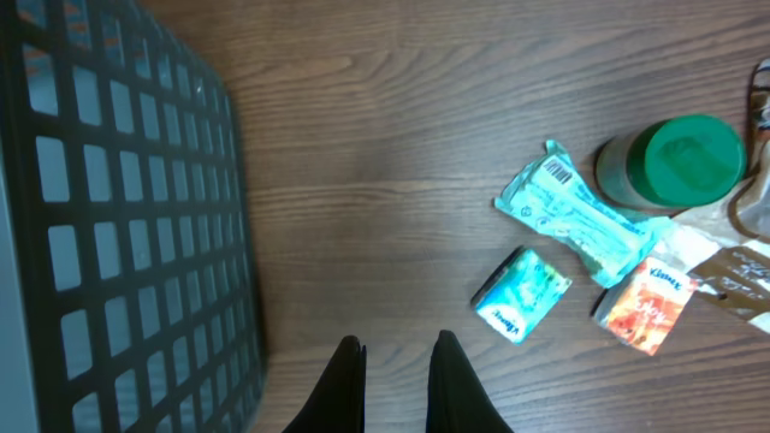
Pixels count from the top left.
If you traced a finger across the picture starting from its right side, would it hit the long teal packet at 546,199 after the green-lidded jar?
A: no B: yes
B: yes
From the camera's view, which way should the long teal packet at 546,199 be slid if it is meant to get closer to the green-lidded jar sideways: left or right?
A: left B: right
B: right
